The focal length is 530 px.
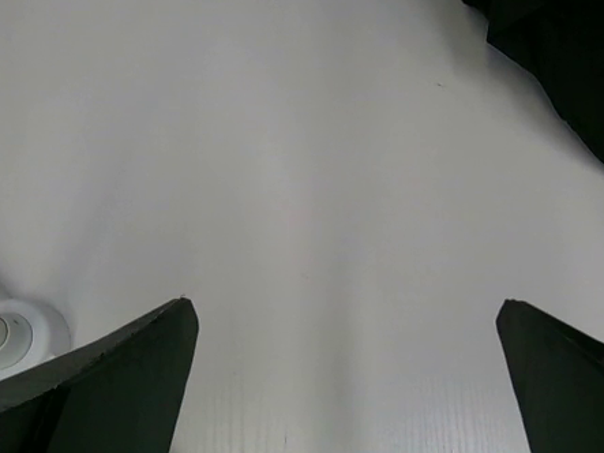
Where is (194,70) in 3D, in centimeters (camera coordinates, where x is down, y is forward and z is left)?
(-12.6, 44.5, 8.6)

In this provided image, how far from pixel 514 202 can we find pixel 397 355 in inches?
5.72

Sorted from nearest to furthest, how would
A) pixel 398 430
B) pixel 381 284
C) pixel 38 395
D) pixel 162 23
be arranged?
pixel 38 395 < pixel 398 430 < pixel 381 284 < pixel 162 23

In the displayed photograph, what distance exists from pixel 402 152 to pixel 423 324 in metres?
0.133

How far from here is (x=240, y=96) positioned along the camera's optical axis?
434mm

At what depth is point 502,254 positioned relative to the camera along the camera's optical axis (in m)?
0.372

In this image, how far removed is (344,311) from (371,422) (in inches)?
2.97

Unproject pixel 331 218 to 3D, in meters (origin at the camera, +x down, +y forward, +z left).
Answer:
(-0.005, 0.391, -0.023)

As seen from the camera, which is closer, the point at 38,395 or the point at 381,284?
the point at 38,395

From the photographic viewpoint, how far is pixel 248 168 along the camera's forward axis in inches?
16.17

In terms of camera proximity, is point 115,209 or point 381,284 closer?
point 381,284

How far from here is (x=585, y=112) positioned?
0.372 metres

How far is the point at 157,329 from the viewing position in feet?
0.408

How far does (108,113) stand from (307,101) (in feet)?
0.513

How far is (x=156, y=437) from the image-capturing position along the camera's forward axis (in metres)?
0.122

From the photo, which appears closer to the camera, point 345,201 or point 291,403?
point 291,403

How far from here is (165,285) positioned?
383 millimetres

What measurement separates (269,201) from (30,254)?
174 mm

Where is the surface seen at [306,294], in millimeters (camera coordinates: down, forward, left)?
(47, 373, -4)

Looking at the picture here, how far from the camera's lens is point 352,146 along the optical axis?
0.411m

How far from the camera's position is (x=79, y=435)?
90 mm

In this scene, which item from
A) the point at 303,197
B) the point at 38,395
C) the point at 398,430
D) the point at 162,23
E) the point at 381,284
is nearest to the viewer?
the point at 38,395

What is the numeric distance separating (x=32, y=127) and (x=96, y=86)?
5.8cm
